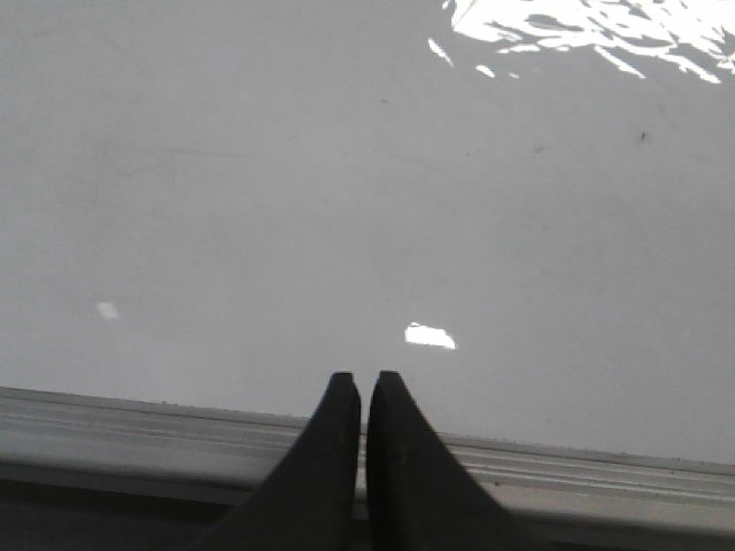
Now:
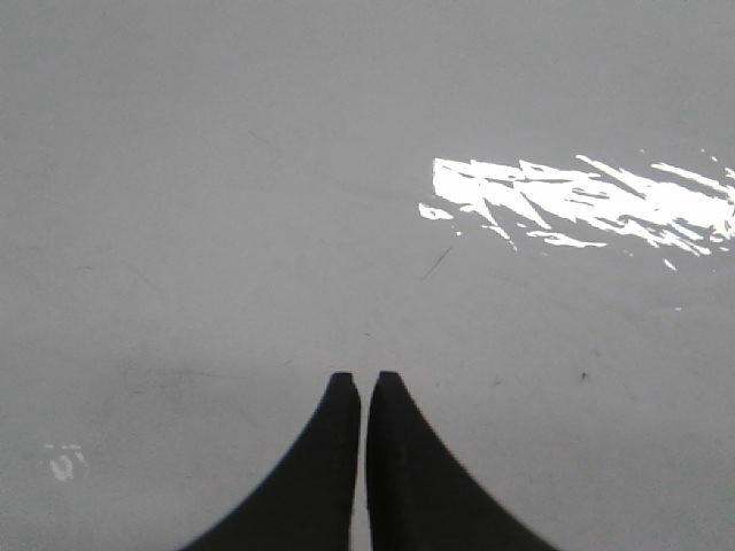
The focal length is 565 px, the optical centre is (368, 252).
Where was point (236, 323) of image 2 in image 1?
[228, 93]
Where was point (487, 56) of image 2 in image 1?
out of view
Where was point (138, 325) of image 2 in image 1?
[115, 100]
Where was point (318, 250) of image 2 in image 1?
[320, 1]
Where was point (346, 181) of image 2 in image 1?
out of view
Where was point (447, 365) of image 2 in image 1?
[479, 132]
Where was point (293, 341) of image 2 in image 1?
[297, 112]
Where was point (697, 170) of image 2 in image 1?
out of view
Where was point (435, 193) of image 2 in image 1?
out of view
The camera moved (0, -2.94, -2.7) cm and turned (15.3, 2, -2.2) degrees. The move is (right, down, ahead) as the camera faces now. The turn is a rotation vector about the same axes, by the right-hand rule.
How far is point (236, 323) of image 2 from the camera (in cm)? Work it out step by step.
Match in image 1: (228, 93)
Lens distortion: small
Without the rotation = (228, 93) rotated by (-15.3, -2, 2.2) degrees = (216, 242)
Disparity in y = 242 − 323 = -81 px
Pixels from centre = 242 − 252 = -10 px
Depth = (focal length × move down − pixels from centre × move ahead) / disparity = (565 × (-2.94) − (-10) × (-2.7)) / (-81) = (-1661.1 − 27) / (-81) = -1688.1 / (-81) = 20.8 cm
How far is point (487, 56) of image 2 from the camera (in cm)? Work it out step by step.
Match in image 1: out of view, so can't triangulate
Depth ≈ 26.0 cm
